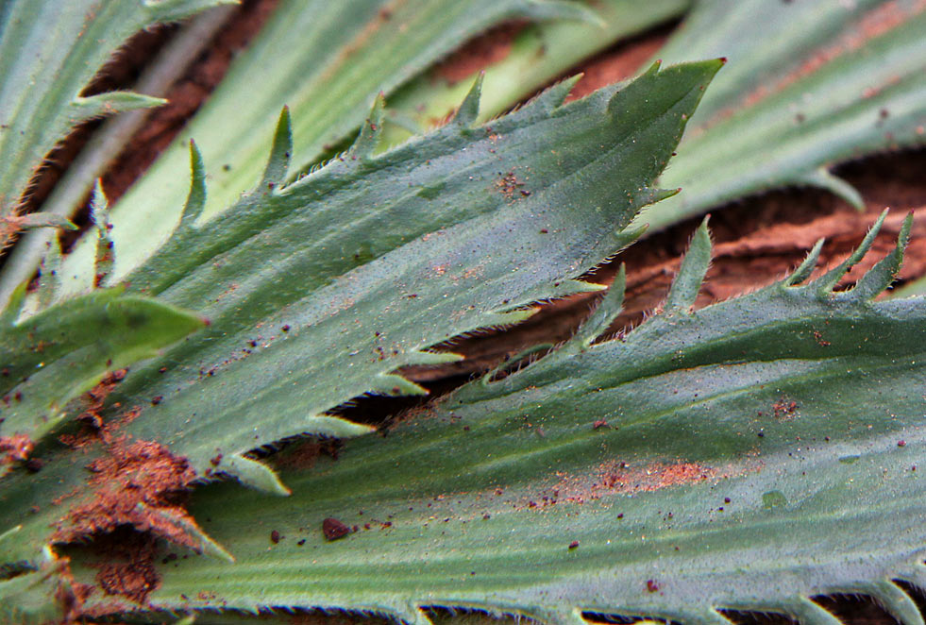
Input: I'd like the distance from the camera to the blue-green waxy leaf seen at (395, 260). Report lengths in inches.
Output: 3.6 inches
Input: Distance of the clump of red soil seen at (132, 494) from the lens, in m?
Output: 0.083 meters
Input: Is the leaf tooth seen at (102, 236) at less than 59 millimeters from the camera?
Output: no
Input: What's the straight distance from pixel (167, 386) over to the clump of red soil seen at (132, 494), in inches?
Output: 0.4 inches
